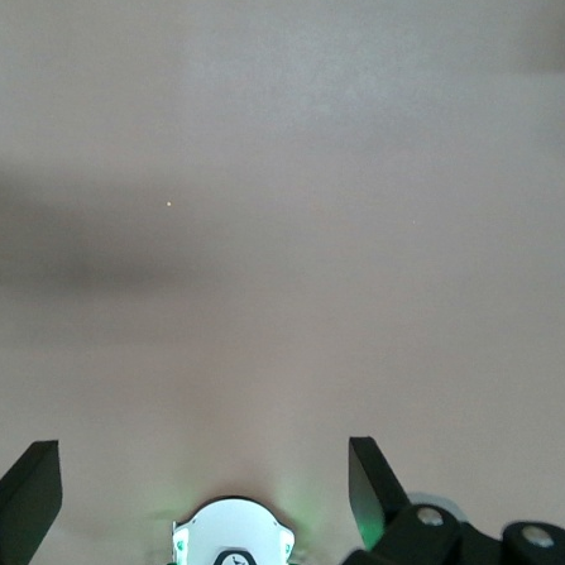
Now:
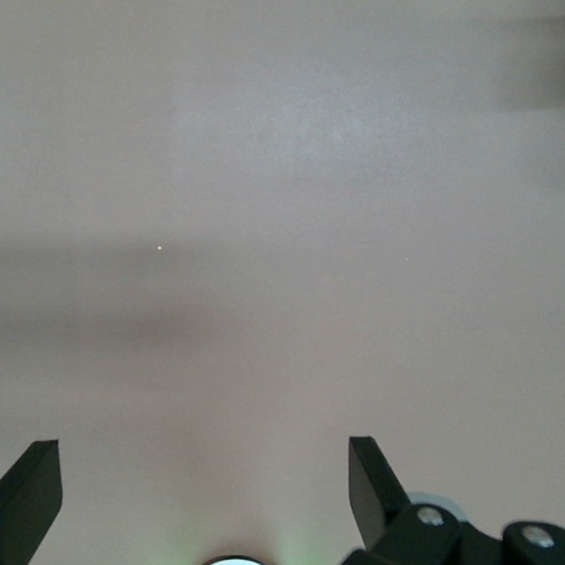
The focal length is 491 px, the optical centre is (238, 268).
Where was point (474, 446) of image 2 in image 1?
[466, 403]
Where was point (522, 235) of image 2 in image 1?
[530, 202]
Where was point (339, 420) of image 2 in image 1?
[338, 377]
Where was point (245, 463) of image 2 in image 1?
[247, 413]
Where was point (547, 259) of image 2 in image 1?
[553, 226]
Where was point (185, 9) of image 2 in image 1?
out of view
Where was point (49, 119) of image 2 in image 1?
[57, 67]
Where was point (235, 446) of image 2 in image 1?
[237, 397]
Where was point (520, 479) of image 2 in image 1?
[506, 434]
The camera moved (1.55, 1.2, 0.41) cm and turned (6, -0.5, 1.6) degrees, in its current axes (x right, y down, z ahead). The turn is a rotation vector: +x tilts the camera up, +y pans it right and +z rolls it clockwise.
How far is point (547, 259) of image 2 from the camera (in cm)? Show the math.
In image 1: (553, 226)
Lens distortion: small
Corrected for the turn = (553, 226) rotated by (-6, 0.5, -1.6) degrees = (557, 269)
Parallax in x = 557 - 547 = 10 px
Pixels from centre = 557 - 238 = 319 px
Depth = (focal length * move right - pixels from centre * move ahead) / parallax = (491 * 1.55 - 319 * 0.41) / 10 = (761.05 - 130.79) / 10 = 630.26 / 10 = 63.0 cm
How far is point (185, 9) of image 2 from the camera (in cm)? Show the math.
In image 1: out of view, so can't triangulate
Depth by eye: about 56.2 cm
